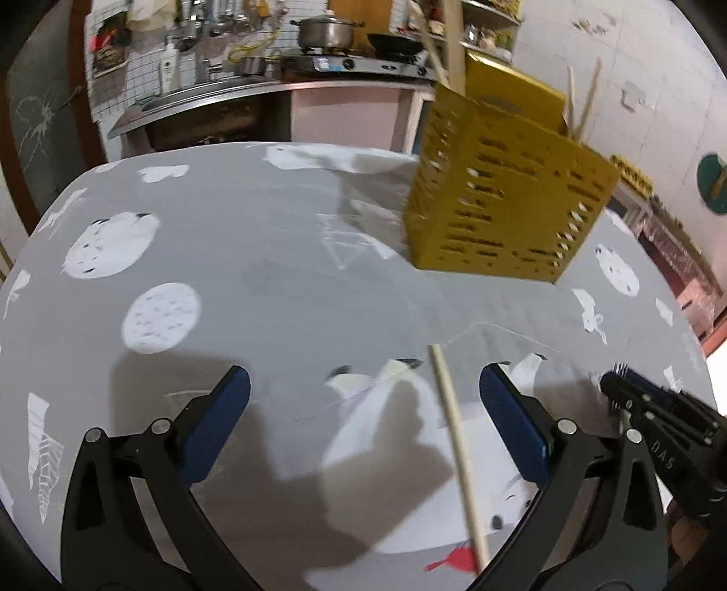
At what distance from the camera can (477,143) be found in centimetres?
13.8

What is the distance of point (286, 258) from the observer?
19.9cm

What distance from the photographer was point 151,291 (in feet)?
0.53

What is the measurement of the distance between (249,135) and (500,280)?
100.0 cm

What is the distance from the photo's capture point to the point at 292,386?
0.14 meters

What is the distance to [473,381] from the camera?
0.16 m

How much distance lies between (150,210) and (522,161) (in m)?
0.32

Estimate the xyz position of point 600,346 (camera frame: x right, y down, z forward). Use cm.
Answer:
(21.5, 5.1, 18.3)

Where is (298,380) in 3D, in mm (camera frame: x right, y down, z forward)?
(-35, 49, 144)

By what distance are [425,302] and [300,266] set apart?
91 millimetres

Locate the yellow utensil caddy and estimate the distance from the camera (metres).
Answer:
(504,199), 0.166 metres

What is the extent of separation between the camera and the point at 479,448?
0.13 metres

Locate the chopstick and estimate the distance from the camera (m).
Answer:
[458,454], 0.126 m

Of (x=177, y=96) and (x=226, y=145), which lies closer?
(x=226, y=145)

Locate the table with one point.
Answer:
(272, 282)

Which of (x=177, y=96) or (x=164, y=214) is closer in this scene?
(x=164, y=214)

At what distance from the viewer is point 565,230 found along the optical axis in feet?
0.60

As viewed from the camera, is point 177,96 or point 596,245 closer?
point 596,245

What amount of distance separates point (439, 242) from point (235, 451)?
0.18m

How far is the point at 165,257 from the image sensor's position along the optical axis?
18.3 cm
